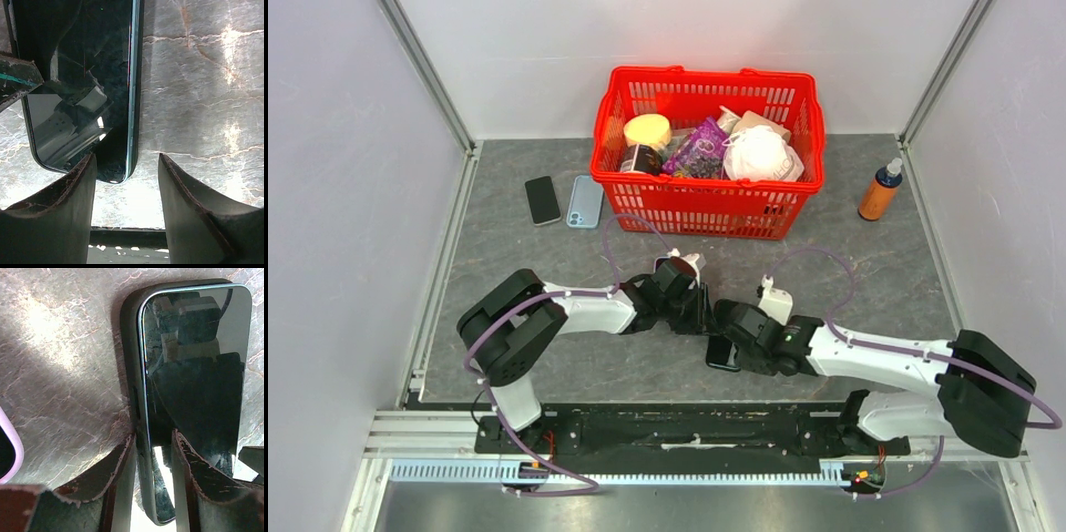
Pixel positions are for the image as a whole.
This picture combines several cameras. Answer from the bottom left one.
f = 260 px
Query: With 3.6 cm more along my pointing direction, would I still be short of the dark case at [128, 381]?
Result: no
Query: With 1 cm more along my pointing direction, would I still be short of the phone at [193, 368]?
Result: yes
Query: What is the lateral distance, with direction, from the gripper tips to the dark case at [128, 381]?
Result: left: 0.012 m
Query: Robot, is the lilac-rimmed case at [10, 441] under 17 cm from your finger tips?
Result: yes
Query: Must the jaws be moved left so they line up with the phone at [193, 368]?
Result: no
